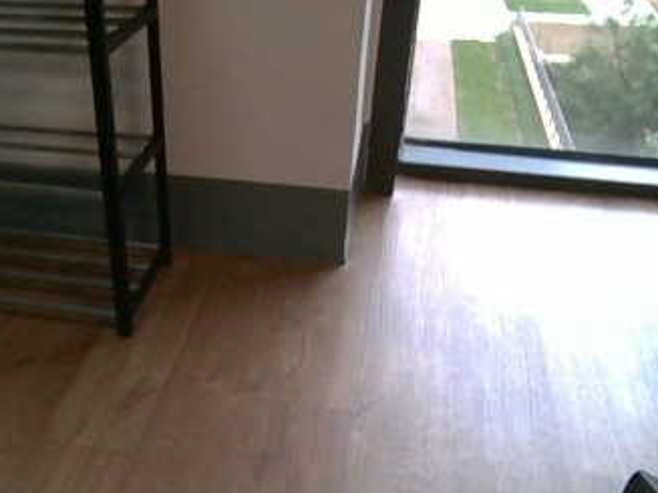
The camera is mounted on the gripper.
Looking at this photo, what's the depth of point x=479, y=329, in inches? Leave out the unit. 42.0
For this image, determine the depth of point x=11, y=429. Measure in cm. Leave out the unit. 82.2
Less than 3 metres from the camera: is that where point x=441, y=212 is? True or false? true
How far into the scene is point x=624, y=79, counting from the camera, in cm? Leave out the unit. 144.8
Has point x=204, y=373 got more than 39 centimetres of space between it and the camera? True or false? true
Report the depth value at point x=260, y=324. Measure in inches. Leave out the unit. 40.7
